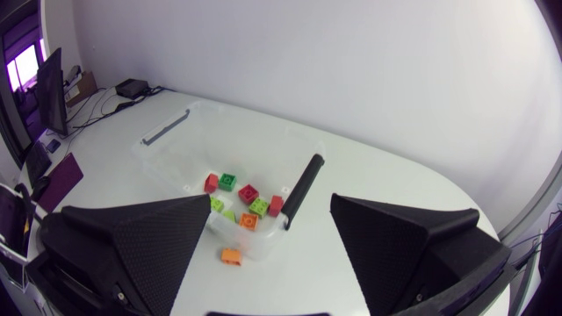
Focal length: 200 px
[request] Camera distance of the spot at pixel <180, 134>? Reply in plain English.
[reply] The z-distance from the camera to the spot at pixel <180, 134> is 0.375 m.
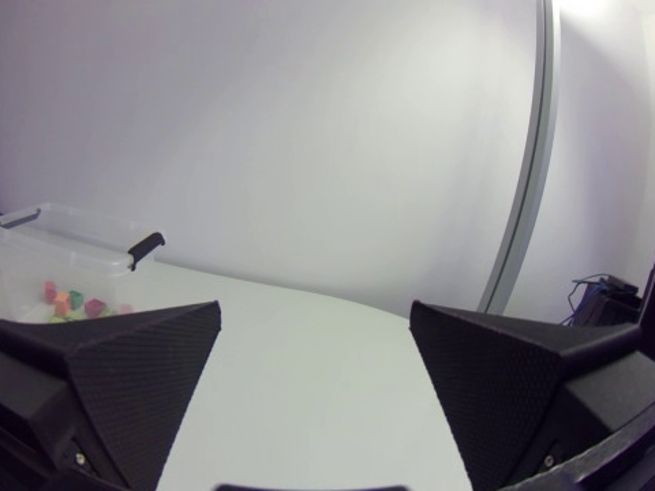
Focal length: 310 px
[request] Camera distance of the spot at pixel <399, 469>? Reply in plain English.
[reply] The z-distance from the camera to the spot at pixel <399, 469> is 0.318 m.
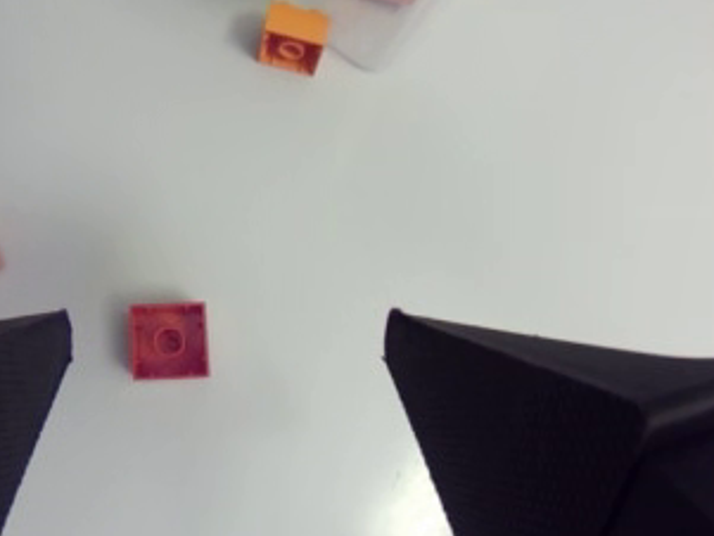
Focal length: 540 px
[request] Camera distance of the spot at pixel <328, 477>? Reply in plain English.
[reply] The z-distance from the camera to the spot at pixel <328, 477> is 0.240 m.
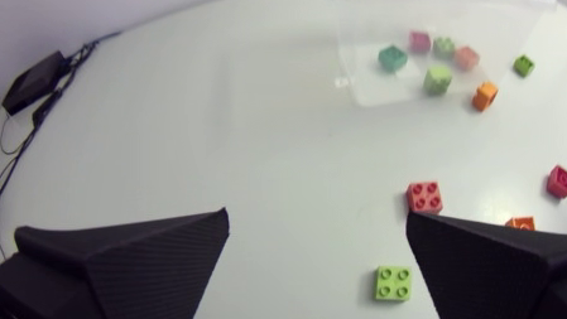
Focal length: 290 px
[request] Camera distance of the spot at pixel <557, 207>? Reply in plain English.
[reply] The z-distance from the camera to the spot at pixel <557, 207> is 0.231 m.
